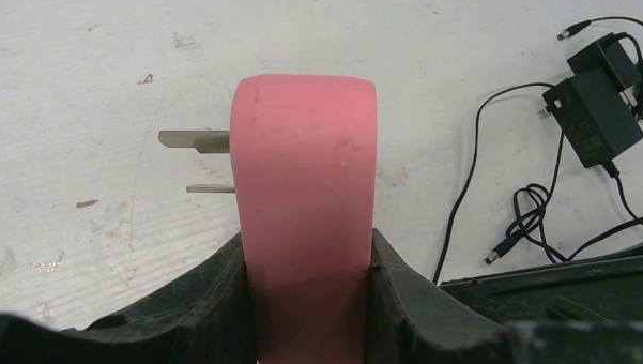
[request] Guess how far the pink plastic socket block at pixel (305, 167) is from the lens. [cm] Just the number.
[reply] 9.4
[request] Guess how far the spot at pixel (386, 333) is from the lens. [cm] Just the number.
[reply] 8.2
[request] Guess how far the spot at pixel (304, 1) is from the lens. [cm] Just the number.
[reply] 36.3
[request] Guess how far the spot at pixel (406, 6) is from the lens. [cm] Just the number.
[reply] 38.4
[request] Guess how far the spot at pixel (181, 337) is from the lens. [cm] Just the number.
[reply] 6.8
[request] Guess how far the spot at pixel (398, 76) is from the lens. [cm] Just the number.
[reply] 36.5
